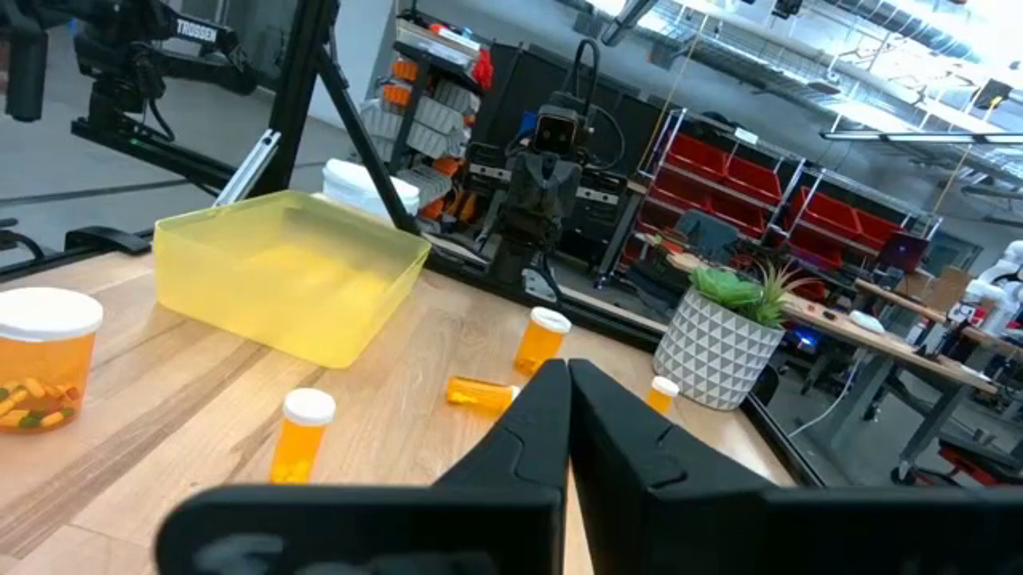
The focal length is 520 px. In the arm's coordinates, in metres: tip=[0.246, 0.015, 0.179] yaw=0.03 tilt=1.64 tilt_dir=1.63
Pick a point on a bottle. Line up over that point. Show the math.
Bottle: at (310, 406)
Spot straight below the gripper: below the image
Error right in the image ≈ -0.081 m
Error up in the image ≈ 0.149 m
Image right, in the arm's axes = (cos(yaw), sin(yaw)) = (cos(0.03), sin(0.03)) = (1.000, 0.030)
Image up, in the arm's axes = (-sin(yaw), cos(yaw)) = (-0.030, 1.000)
Move = error right × image right + error up × image up = -0.081 × (1.000, 0.030) + 0.149 × (-0.030, 1.000) = (-0.085, 0.147) m
New position = tip + move = (0.246, 0.015) + (-0.085, 0.147) = (0.161, 0.162) m
Length of the move = √((-0.085)² + 0.147²) = 0.170 m
Lined up before the move (within 0.02 m)? 0.170 ≥ 0.02, so no
